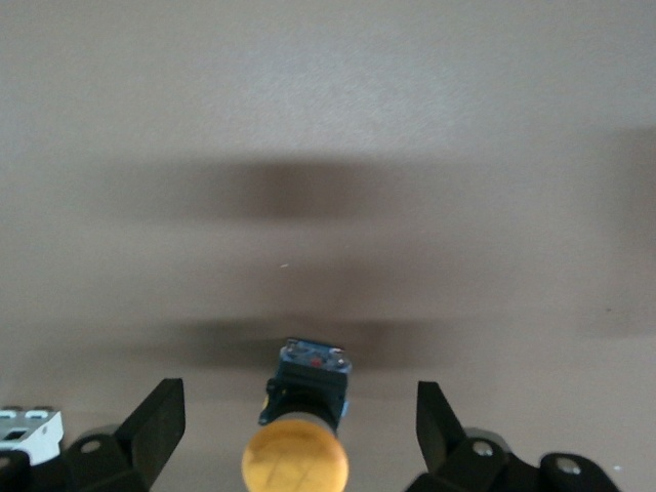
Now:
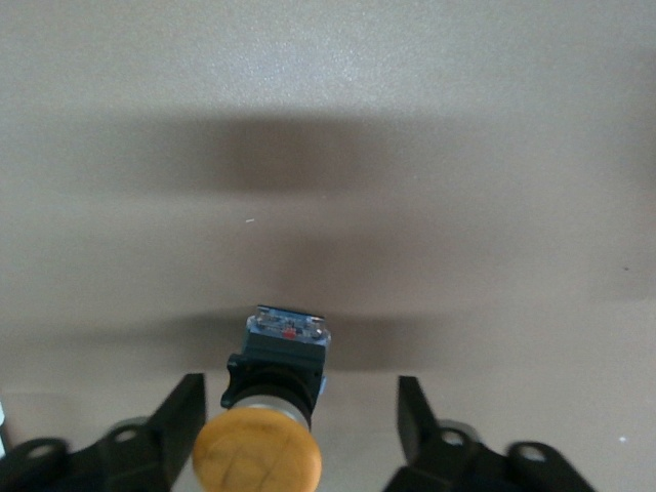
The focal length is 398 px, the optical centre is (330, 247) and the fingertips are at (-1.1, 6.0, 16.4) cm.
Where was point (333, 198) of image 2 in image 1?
[348, 229]
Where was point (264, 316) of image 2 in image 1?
[294, 347]
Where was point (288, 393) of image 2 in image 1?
[319, 411]
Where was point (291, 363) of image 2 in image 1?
[319, 387]
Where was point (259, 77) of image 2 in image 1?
[279, 128]
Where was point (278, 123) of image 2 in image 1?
[299, 168]
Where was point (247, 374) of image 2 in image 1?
[283, 396]
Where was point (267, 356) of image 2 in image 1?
[298, 381]
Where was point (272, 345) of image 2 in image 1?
[302, 372]
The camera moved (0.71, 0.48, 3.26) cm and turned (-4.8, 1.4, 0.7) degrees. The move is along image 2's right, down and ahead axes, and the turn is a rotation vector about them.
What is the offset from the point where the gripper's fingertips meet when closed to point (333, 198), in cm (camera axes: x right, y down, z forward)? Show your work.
Same point in image 1: (348, 229)
Lens distortion: small
Without the rotation = (348, 229) rotated by (4.8, -1.4, -0.7) degrees = (338, 195)
Disparity in x = 338 - 333 = 5 px, too small to triangulate
Estimated depth: about 17.1 cm
Right of the camera = (x - centre x) * depth / focal length = (333 - 330) * 17.1 / 398 = 0.1 cm
Down from the camera = (y - centre y) * depth / focal length = (198 - 247) * 17.1 / 398 = -2.1 cm
Offset = (right, down, depth) - fingertips = (0.1, -2.1, 17.1) - (-1.1, 6.0, 16.4) = (1.2, -8.1, 0.7) cm
Between the fingers? no
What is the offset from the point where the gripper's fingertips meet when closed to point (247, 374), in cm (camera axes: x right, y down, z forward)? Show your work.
Same point in image 1: (283, 396)
Lens distortion: small
Without the rotation = (283, 396) rotated by (4.8, -1.4, -0.7) degrees = (276, 360)
Disparity in x = 276 - 247 = 29 px
Pixels from centre = 276 - 330 = -54 px
Depth = (focal length * move right - pixels from centre * move ahead) / disparity = (398 * 0.71 - (-54) * 3.26) / 29 = (282.58 - (-176.04)) / 29 = 458.62 / 29 = 15.8 cm
Right of the camera = (x - centre x) * depth / focal length = (247 - 330) * 15.8 / 398 = -3.3 cm
Down from the camera = (y - centre y) * depth / focal length = (374 - 247) * 15.8 / 398 = 5.0 cm
Offset = (right, down, depth) - fingertips = (-3.3, 5.0, 15.8) - (-1.1, 6.0, 16.4) = (-2.2, -1.0, -0.6) cm
Between the fingers? maybe
